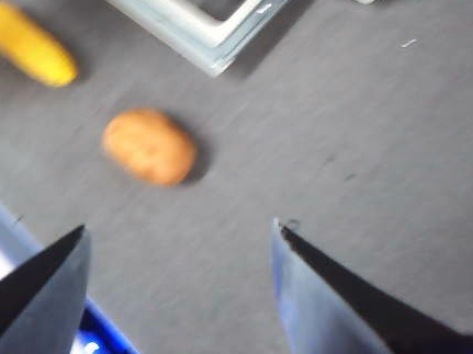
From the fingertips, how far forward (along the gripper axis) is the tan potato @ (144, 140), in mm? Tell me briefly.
Looks like 307 millimetres.
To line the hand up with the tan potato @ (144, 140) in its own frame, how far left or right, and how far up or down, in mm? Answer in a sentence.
To center the tan potato @ (144, 140) on the tool axis, the gripper moves 37 millimetres left and 90 millimetres down.
